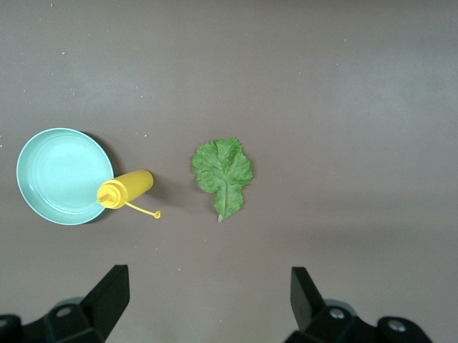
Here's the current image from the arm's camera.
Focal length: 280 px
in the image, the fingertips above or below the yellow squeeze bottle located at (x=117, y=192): below
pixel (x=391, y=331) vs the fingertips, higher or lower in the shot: lower
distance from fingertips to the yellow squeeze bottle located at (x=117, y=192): 30.9cm
